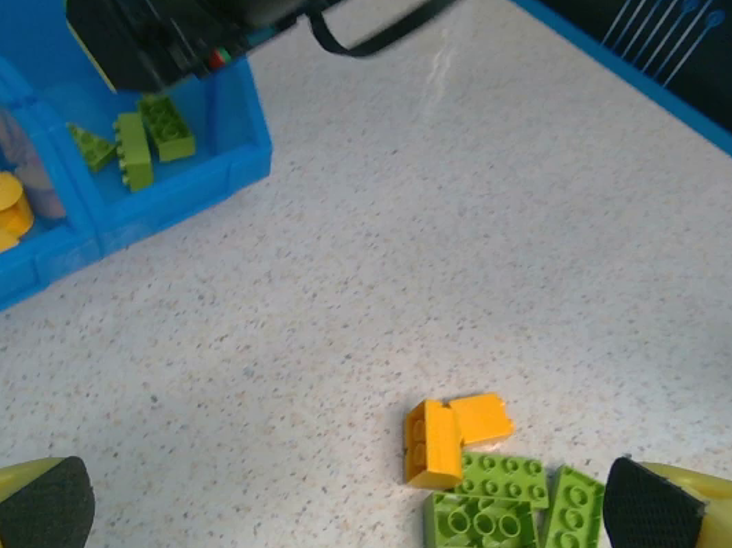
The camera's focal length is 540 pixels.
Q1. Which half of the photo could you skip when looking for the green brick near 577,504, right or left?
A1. left

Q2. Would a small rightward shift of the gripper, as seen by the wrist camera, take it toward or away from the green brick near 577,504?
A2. toward

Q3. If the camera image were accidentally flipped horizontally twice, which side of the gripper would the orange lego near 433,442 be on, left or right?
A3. right

